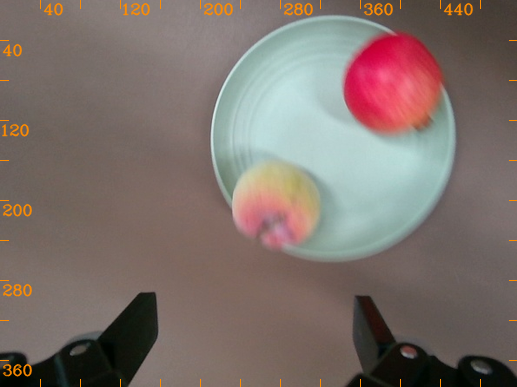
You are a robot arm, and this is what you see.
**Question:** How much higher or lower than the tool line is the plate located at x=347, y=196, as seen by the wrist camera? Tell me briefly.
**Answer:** 0.022 metres up relative to the gripper axis.

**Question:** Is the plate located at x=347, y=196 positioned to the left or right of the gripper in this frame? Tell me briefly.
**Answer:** Easy: right.

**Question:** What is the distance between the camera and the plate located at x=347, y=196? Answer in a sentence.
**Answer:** It's about 0.343 metres away.

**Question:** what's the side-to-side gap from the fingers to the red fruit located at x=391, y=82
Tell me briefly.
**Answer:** 0.098 metres to the right or so.

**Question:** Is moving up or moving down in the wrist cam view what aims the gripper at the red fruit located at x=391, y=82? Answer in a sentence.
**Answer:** Move the hand up.

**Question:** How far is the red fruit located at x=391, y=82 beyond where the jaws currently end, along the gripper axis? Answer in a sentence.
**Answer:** It's 0.109 metres.

